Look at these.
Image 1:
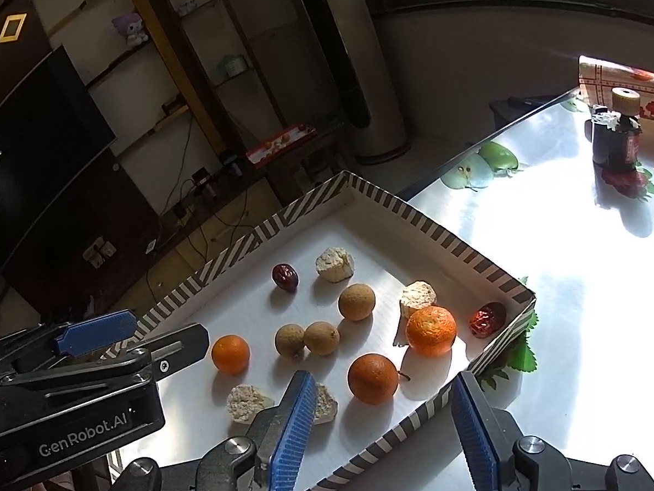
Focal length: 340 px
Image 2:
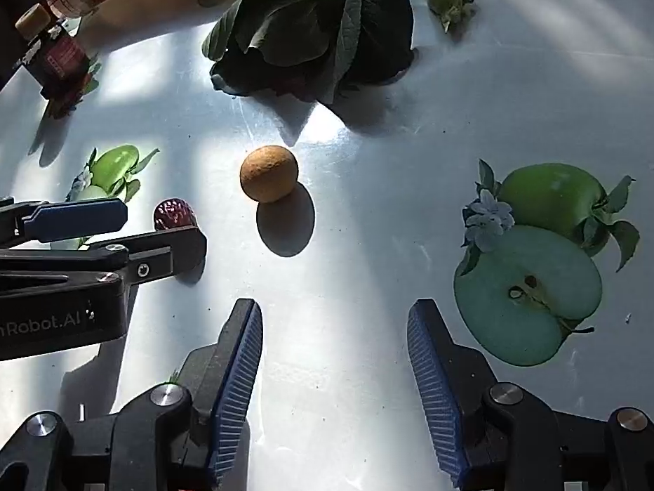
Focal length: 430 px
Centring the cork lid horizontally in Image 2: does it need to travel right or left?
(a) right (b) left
a
